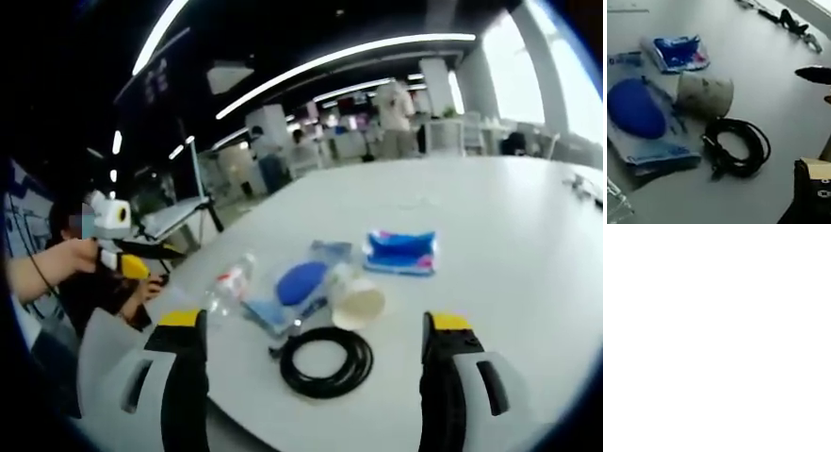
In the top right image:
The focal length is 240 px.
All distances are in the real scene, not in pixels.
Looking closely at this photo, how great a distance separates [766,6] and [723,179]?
54.17 inches

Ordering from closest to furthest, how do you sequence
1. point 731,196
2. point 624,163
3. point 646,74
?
point 624,163 < point 731,196 < point 646,74

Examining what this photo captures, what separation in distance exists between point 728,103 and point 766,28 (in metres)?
0.73

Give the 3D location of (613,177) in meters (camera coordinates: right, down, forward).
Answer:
(-0.114, 0.079, 0.242)

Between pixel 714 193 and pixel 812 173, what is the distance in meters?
0.22

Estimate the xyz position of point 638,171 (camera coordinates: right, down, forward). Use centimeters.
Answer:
(-8.3, 6.6, 24.1)

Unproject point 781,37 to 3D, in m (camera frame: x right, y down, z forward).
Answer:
(0.286, -0.308, 0.981)

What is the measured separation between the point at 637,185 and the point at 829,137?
471 mm

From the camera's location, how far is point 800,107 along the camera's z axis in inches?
22.83

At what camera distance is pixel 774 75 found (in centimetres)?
64.3

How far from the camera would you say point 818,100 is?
667mm

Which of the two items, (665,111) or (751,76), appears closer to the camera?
(665,111)

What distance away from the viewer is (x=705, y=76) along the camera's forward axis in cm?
36.6

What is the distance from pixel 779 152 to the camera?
1.368ft

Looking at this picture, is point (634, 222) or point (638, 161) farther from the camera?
point (638, 161)

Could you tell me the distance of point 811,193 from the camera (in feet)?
0.28

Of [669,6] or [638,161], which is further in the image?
[669,6]

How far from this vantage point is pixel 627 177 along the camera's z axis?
0.823 feet

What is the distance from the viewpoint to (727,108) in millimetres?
362

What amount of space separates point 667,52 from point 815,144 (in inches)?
14.71

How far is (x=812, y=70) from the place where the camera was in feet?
1.21

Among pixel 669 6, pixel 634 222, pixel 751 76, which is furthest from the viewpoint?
pixel 669 6

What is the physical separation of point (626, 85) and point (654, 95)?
0.152 ft
